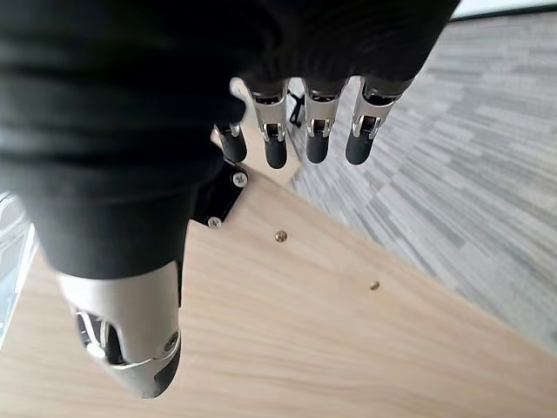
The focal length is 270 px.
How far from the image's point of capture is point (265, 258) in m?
0.195

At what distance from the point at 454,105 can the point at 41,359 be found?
1333 mm

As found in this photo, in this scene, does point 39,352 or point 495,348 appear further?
point 495,348

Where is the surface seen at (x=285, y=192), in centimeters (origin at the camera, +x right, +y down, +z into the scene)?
(1.4, -2.0, 17.8)

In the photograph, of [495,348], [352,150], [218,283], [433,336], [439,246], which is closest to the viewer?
[352,150]

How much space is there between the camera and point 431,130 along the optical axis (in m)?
1.090

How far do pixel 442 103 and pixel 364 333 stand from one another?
120.1cm

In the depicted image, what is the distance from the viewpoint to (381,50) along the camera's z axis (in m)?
0.069

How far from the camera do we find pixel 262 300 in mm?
210

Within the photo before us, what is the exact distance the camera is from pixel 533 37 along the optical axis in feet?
2.915

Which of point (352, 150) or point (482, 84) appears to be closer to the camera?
point (352, 150)

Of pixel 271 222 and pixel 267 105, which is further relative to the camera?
pixel 271 222

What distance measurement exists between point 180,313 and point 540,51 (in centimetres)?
129.3

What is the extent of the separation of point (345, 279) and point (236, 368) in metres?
0.119

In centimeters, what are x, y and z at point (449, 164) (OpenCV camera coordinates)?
(63.5, -20.1, 95.2)

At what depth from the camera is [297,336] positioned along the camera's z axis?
0.769 feet

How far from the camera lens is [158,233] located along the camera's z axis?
0.064 metres

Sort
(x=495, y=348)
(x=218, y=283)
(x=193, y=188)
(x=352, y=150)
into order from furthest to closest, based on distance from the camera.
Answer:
(x=495, y=348)
(x=218, y=283)
(x=352, y=150)
(x=193, y=188)

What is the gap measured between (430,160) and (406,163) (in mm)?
100

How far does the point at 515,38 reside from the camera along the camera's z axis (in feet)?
3.108

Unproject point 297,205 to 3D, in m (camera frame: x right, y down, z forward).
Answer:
(0.022, -0.012, 0.184)

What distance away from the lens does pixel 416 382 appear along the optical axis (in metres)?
0.295

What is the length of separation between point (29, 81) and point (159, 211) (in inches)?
1.17
